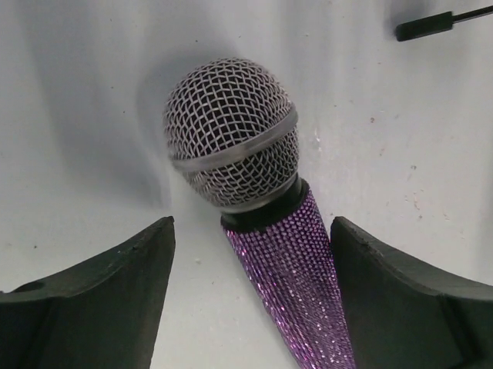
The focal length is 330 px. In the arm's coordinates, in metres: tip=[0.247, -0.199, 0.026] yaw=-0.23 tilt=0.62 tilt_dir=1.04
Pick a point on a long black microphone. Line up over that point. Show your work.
Long black microphone: at (434, 24)
Going straight down, the gripper lands at: (252, 227)
Error right in the picture: about 0.082 m
Error up in the picture: about 0.086 m
Picture right, in the arm's axes = (cos(yaw), sin(yaw)) = (cos(-0.23), sin(-0.23)) = (0.974, -0.228)
Picture up, in the arm's axes = (-sin(yaw), cos(yaw)) = (0.228, 0.974)
Move = error right * picture right + error up * picture up = 0.082 * (0.974, -0.228) + 0.086 * (0.228, 0.974) = (0.099, 0.065) m
Target = tip + move = (0.247, -0.199) + (0.099, 0.065) = (0.346, -0.134) m
Length of the move = sqrt(0.099^2 + 0.065^2) = 0.118 m
Lined up to begin with (within 0.02 m)? 0.118 >= 0.02, so no
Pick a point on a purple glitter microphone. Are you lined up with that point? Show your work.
Purple glitter microphone: at (232, 118)
Going straight down, the gripper lands at: (252, 227)
Error right in the picture: about -0.012 m
Error up in the picture: about 0.051 m
Picture right, in the arm's axes = (cos(yaw), sin(yaw)) = (cos(-0.23), sin(-0.23)) = (0.974, -0.228)
Picture up, in the arm's axes = (-sin(yaw), cos(yaw)) = (0.228, 0.974)
Move = error right * picture right + error up * picture up = -0.012 * (0.974, -0.228) + 0.051 * (0.228, 0.974) = (0.000, 0.052) m
Target = tip + move = (0.247, -0.199) + (0.000, 0.052) = (0.247, -0.147) m
Length of the move = sqrt(0.000^2 + 0.052^2) = 0.052 m
Lined up (within 0.02 m)? 0.052 >= 0.02, so no
